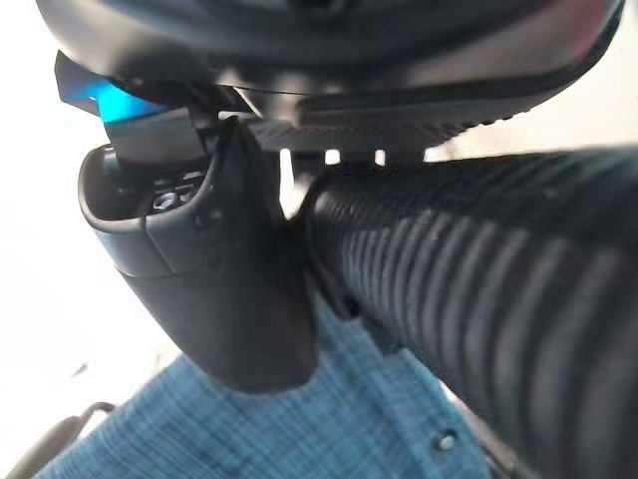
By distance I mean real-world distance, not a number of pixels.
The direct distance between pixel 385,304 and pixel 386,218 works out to 2.0 centimetres.
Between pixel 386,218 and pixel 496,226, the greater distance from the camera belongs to pixel 386,218.
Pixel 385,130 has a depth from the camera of 7.3 centimetres.
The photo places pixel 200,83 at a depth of 6.1 centimetres.
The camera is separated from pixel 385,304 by 6.9 centimetres.
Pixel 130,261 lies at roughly 6.8 centimetres from the camera.
